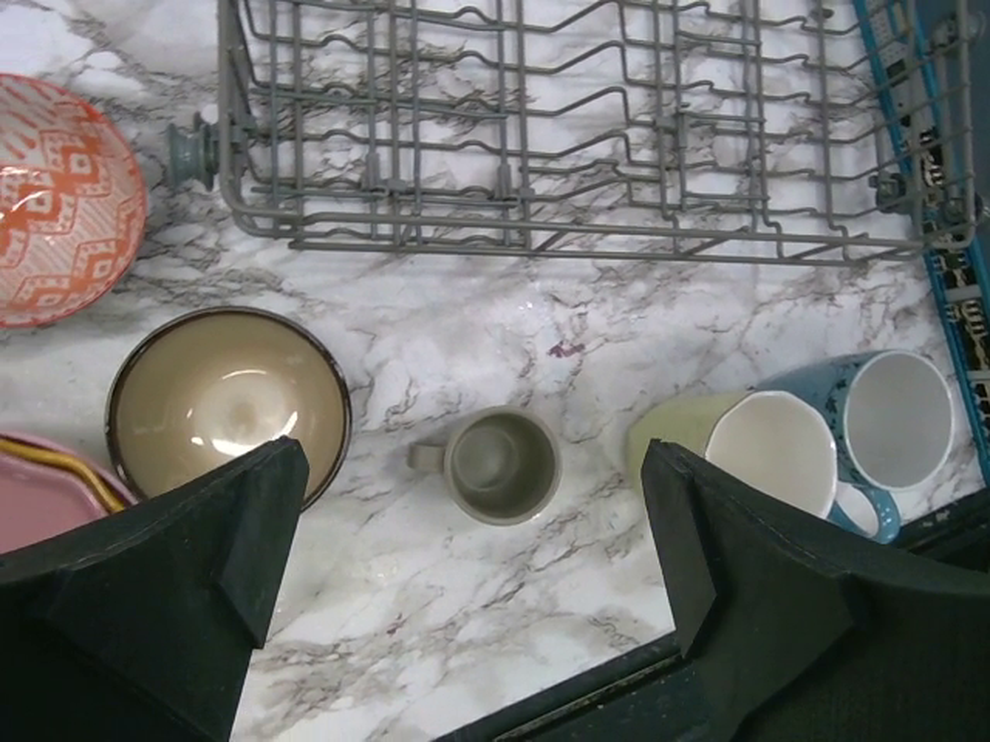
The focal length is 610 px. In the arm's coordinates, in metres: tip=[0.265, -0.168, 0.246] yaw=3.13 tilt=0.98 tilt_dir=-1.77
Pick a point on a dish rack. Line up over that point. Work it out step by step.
Dish rack: at (638, 130)
Going straight down, the gripper lands at: (387, 439)
Error right in the image ≈ 0.171 m
Error up in the image ≈ 0.216 m
Image right, in the arm's axes = (cos(yaw), sin(yaw)) = (cos(3.13), sin(3.13)) = (-1.000, 0.012)
Image up, in the arm's axes = (-sin(yaw), cos(yaw)) = (-0.012, -1.000)
Move = error right × image right + error up × image up = 0.171 × (-1.000, 0.012) + 0.216 × (-0.012, -1.000) = (-0.174, -0.214) m
New position = tip + move = (0.265, -0.168) + (-0.174, -0.214) = (0.091, -0.382) m
Length of the move = √((-0.174)² + (-0.214)²) = 0.276 m
Lined up before moving (within 0.02 m)? 0.276 ≥ 0.02, so no
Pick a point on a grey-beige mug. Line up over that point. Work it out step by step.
Grey-beige mug: at (500, 459)
Going straight down, the gripper lands at: (387, 439)
Error right in the image ≈ 0.069 m
Error up in the image ≈ -0.012 m
Image right, in the arm's axes = (cos(yaw), sin(yaw)) = (cos(3.13), sin(3.13)) = (-1.000, 0.012)
Image up, in the arm's axes = (-sin(yaw), cos(yaw)) = (-0.012, -1.000)
Move = error right × image right + error up × image up = 0.069 × (-1.000, 0.012) + (-0.012) × (-0.012, -1.000) = (-0.069, 0.013) m
New position = tip + move = (0.265, -0.168) + (-0.069, 0.013) = (0.196, -0.155) m
Length of the move = √((-0.069)² + 0.013²) = 0.070 m
Lined up before moving (within 0.02 m)? 0.070 ≥ 0.02, so no
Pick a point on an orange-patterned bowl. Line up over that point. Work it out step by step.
Orange-patterned bowl: at (73, 200)
Going straight down, the gripper lands at: (387, 439)
Error right in the image ≈ -0.171 m
Error up in the image ≈ 0.130 m
Image right, in the arm's axes = (cos(yaw), sin(yaw)) = (cos(3.13), sin(3.13)) = (-1.000, 0.012)
Image up, in the arm's axes = (-sin(yaw), cos(yaw)) = (-0.012, -1.000)
Move = error right × image right + error up × image up = -0.171 × (-1.000, 0.012) + 0.130 × (-0.012, -1.000) = (0.169, -0.132) m
New position = tip + move = (0.265, -0.168) + (0.169, -0.132) = (0.434, -0.300) m
Length of the move = √(0.169² + (-0.132)²) = 0.214 m
Lined up before moving (within 0.02 m)? 0.214 ≥ 0.02, so no
